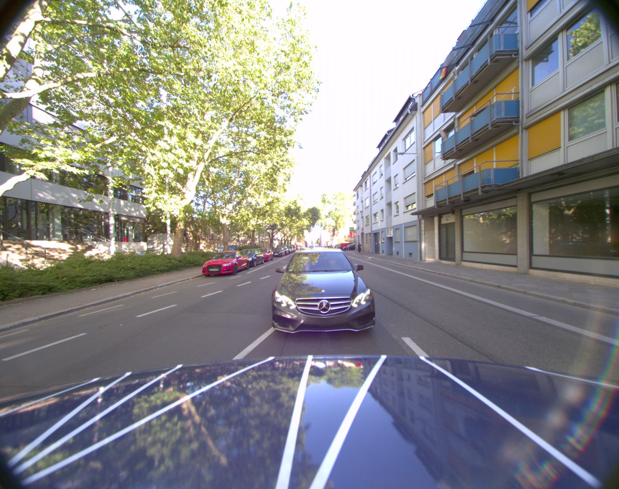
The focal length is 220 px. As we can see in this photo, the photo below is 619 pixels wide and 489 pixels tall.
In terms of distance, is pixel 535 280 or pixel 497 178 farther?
pixel 497 178

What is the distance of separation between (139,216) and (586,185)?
3601cm

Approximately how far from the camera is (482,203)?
1100 centimetres

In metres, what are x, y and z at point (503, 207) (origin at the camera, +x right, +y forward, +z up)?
(8.89, 10.05, 1.83)

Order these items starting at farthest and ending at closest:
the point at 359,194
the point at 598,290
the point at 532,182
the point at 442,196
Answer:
the point at 359,194 → the point at 442,196 → the point at 532,182 → the point at 598,290

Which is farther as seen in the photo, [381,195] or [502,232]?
[381,195]

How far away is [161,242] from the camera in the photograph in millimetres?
36902

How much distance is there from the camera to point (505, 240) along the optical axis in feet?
41.8

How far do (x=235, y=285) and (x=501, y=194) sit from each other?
40.4 ft

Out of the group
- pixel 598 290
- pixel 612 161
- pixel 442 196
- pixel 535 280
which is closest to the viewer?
pixel 612 161

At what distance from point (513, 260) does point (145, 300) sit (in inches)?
586

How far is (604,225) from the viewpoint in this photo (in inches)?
500

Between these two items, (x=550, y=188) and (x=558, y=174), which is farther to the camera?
(x=550, y=188)

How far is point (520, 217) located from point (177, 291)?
14.6m

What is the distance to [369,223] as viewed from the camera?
111 ft

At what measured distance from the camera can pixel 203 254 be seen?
1919 centimetres

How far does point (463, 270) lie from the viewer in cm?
1172

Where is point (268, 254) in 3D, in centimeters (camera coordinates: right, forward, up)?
(-439, 2276, -76)

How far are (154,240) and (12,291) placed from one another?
35.5m

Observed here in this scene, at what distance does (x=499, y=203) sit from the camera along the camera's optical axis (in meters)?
10.2

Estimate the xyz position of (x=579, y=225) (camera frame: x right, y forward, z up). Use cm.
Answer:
(1574, 1271, 126)

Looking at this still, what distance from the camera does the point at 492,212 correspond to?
10628 mm

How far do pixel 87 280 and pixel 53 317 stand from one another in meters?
3.42
